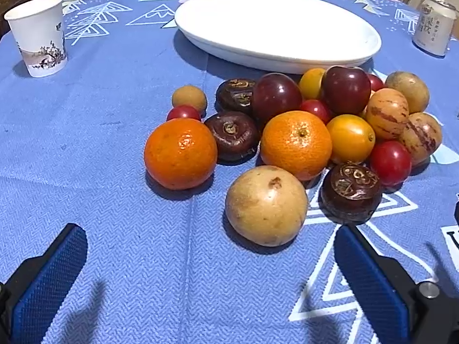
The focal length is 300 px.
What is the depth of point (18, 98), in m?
0.277
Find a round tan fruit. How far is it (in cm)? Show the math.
Position in the image: (267, 201)
Endpoints: (230, 187), (303, 223)
Span in pixels = √((303 - 230)² + (223 - 187)²) = 81 px
True span ≈ 4.4 cm
Depth = focal length · true span / span in pixels = 300 · 4.4 / 81 = 16.3 cm
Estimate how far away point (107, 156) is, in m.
0.217
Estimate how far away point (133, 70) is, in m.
0.312
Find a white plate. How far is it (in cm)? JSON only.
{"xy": [272, 31], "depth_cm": 37.6}
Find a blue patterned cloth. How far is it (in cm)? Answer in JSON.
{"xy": [185, 340], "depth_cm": 12.2}
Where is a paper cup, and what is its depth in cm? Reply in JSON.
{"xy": [36, 22], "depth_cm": 26.7}
